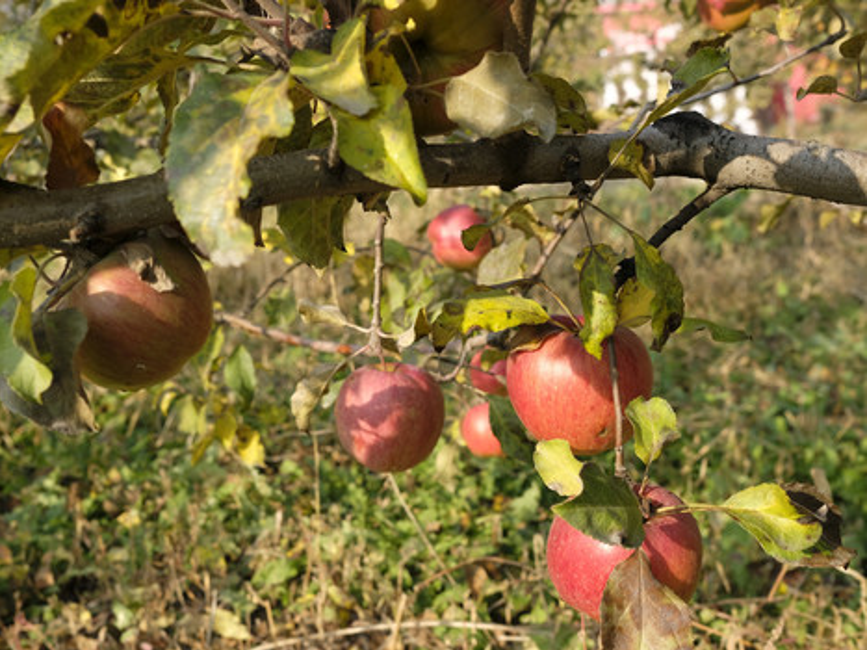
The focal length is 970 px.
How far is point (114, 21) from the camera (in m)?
0.406
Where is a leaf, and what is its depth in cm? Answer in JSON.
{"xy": [223, 155], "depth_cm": 40.3}
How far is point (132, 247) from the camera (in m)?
0.500
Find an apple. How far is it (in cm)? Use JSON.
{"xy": [142, 312], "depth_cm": 51.4}
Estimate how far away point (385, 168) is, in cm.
41.3
